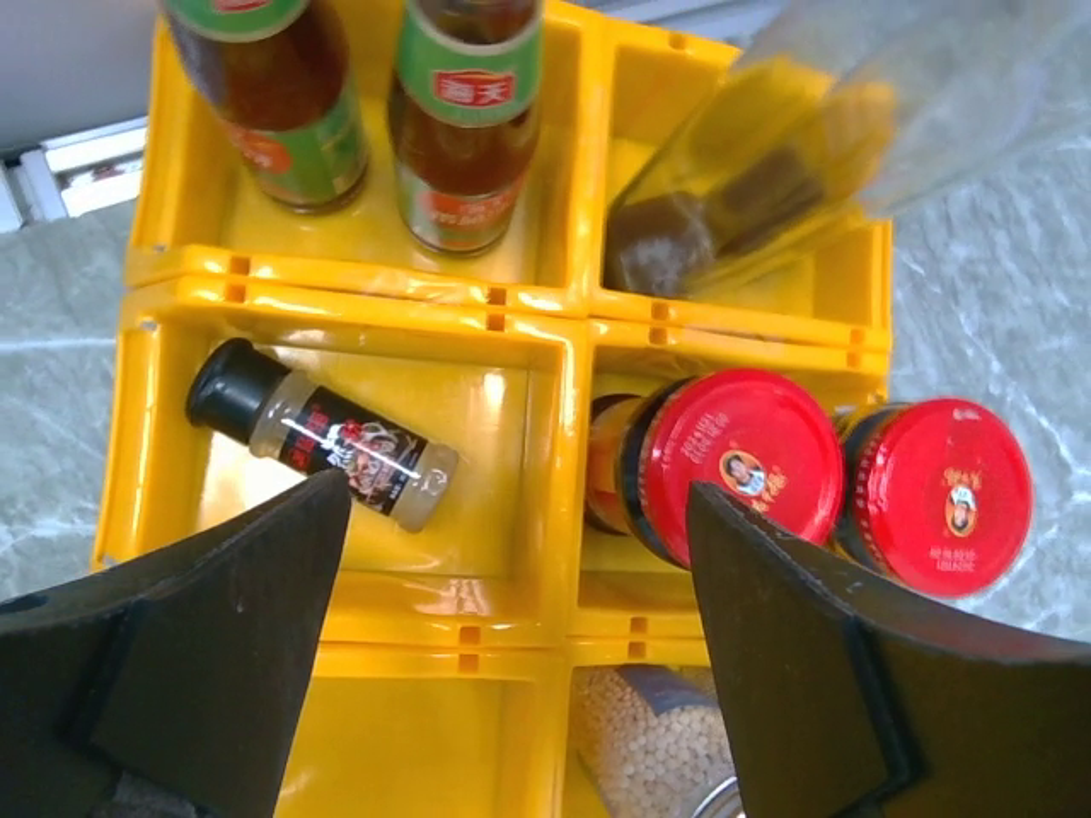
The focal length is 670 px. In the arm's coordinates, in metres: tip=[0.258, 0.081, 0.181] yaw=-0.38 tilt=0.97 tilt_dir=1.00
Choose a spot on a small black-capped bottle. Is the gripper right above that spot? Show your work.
Small black-capped bottle: at (248, 396)
Going straight down, the gripper lands at: (445, 474)
Error right in the picture ≈ -0.076 m
Error up in the picture ≈ 0.029 m
Picture right, in the arm's axes = (cos(yaw), sin(yaw)) = (cos(-0.38), sin(-0.38)) = (0.929, -0.371)
Picture up, in the arm's axes = (-sin(yaw), cos(yaw)) = (0.371, 0.929)
Move = error right * picture right + error up * picture up = -0.076 * (0.929, -0.371) + 0.029 * (0.371, 0.929) = (-0.060, 0.055) m
New position = tip + move = (0.258, 0.081) + (-0.060, 0.055) = (0.198, 0.136) m
Distance to move = sqrt((-0.060)^2 + 0.055^2) = 0.081 m
Lined up (within 0.02 m)? 0.081 >= 0.02, so no
